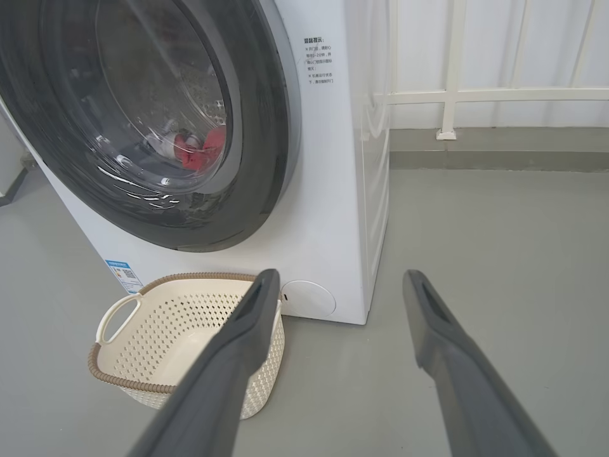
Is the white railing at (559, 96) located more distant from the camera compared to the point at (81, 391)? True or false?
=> True
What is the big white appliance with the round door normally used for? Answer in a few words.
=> Washing clothes
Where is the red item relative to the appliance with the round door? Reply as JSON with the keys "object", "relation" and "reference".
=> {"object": "red item", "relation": "in", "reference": "appliance with the round door"}
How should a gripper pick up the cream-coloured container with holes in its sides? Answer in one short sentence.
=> Grip it gently by its rim or side handle and lift it straight up.
